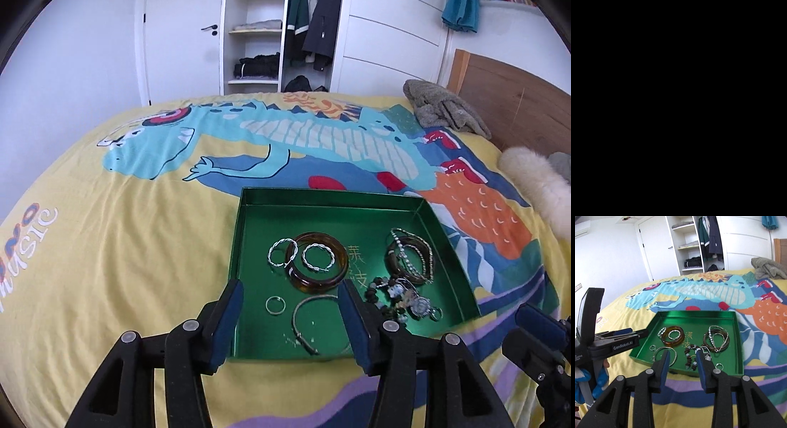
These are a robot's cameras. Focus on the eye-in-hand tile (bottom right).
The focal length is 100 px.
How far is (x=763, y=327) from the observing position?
0.774 feet

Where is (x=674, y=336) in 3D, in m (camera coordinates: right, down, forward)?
(-0.023, 0.046, 0.321)

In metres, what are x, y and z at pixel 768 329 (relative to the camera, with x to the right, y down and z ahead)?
(0.273, 0.020, 0.221)

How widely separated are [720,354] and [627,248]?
2560 mm

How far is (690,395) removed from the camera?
17.0 cm

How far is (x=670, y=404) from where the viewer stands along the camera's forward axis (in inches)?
6.28

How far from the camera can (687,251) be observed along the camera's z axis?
1.534m

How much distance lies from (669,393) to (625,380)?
16.2 centimetres

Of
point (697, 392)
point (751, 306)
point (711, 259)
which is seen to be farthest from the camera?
point (711, 259)

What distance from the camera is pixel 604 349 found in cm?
9.6

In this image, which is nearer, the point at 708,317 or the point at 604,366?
the point at 604,366

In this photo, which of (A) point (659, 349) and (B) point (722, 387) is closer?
(B) point (722, 387)

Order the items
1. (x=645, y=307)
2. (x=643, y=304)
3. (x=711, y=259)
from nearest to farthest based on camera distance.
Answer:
(x=645, y=307) < (x=643, y=304) < (x=711, y=259)

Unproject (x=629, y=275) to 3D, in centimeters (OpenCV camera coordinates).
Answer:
(-114.7, -103.6, 182.6)

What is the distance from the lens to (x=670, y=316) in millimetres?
399

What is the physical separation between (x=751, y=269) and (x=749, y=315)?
747 millimetres

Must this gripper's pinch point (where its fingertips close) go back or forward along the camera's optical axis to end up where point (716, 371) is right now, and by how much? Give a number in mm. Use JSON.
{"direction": "back", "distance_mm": 55}

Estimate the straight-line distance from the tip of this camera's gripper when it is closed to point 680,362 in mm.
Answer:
132

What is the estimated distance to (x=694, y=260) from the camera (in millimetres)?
1366

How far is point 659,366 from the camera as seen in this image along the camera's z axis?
8.5cm

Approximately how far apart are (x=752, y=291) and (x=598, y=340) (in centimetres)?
64.8

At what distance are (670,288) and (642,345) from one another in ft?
1.674

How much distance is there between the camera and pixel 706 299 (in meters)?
0.447

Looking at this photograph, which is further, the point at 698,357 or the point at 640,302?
the point at 640,302

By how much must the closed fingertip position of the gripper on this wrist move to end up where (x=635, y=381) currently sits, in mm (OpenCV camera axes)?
(-43, 8, -61)

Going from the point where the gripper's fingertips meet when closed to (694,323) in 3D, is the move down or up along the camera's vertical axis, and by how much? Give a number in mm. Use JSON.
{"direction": "up", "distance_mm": 36}

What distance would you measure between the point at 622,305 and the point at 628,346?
69.5cm
